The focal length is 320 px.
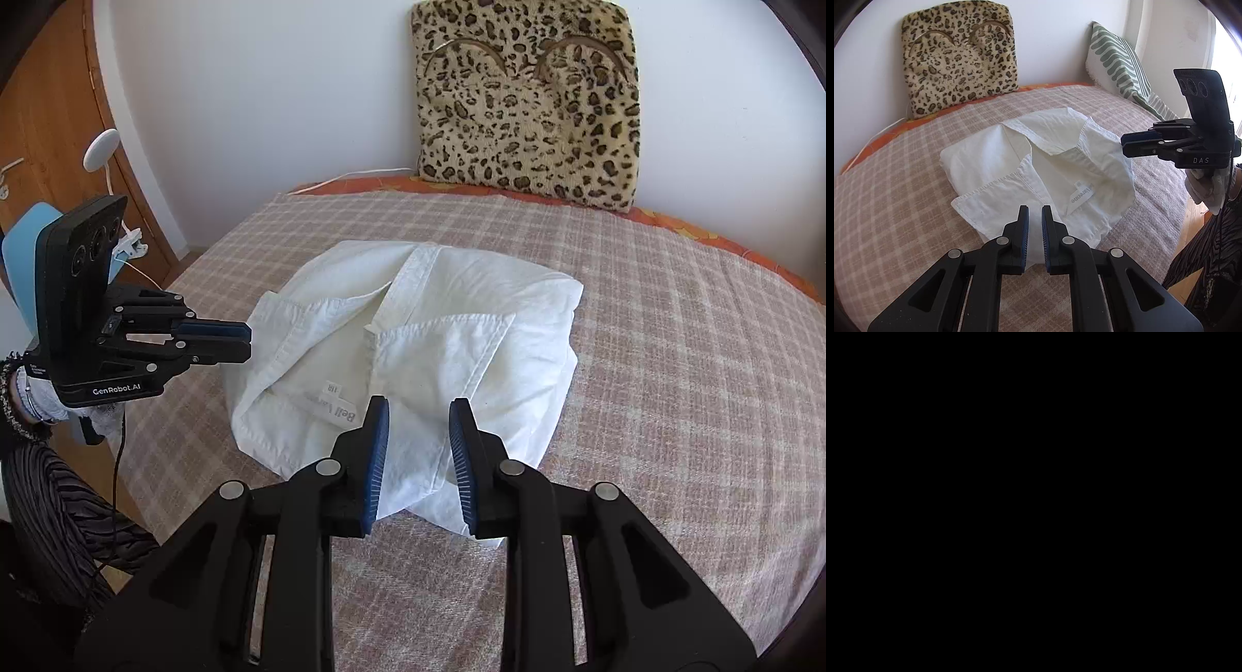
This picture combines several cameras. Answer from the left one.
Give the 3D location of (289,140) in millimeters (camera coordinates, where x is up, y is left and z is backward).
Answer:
(550, 366, -748)

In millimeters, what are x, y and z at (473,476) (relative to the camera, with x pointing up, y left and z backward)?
(-39, -16, -78)

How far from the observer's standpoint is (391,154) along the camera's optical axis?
68.7 centimetres

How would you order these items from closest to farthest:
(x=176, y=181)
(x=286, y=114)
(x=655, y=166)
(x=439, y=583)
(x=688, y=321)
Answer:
(x=439, y=583) < (x=688, y=321) < (x=655, y=166) < (x=286, y=114) < (x=176, y=181)

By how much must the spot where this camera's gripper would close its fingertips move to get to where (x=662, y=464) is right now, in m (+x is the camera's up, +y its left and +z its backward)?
(-0.059, -0.177, -0.034)

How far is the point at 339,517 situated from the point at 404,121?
755mm

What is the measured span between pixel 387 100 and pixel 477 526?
775mm

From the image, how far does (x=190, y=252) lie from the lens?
1443 millimetres

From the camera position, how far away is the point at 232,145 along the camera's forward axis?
81.8 centimetres

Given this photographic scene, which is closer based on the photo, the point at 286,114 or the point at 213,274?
the point at 213,274

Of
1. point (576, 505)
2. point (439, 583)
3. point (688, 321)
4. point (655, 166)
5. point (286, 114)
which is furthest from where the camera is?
point (286, 114)

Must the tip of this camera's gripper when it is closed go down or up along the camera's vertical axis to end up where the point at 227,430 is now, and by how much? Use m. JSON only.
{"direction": "down", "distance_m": 0.053}

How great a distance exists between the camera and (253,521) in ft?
0.201

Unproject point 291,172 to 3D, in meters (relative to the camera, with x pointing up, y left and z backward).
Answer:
(0.481, 0.375, -0.830)

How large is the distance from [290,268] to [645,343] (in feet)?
1.461

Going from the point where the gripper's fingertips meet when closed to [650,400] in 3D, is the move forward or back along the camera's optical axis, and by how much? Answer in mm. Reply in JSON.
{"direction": "forward", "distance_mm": 70}

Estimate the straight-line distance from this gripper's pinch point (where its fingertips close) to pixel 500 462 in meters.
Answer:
0.053

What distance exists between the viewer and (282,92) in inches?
24.95

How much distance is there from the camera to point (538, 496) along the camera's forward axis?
66mm

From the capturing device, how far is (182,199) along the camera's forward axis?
3.712ft

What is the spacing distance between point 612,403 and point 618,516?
181mm

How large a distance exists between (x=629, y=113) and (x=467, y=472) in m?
0.591

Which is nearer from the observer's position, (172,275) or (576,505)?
(576,505)

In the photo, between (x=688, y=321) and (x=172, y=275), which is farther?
(x=172, y=275)

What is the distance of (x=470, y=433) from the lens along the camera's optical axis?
0.319 ft

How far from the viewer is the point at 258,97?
25.99 inches

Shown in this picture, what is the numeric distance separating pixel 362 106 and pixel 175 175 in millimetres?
1100
